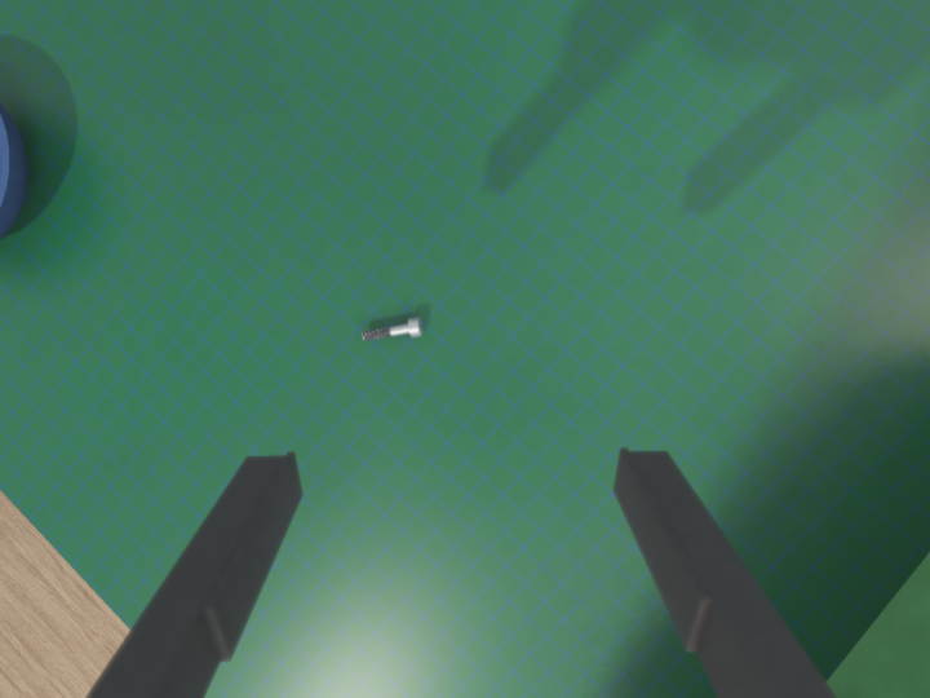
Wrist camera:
The horizontal and vertical correction to target pixel (619, 601) is 6.1cm to the right and 9.5cm down.
The side of the gripper that the bolt is on is the left.
The remaining forward travel before the fingers are even with the bolt is 8.8cm.
Laterally, pixel (753, 374) lies away from the gripper tips by 10.8cm to the right.
To bring the tool in line with pixel (237, 423), nudge it left.
As far as I can tell, pixel (619, 601) is 17.1cm from the camera.
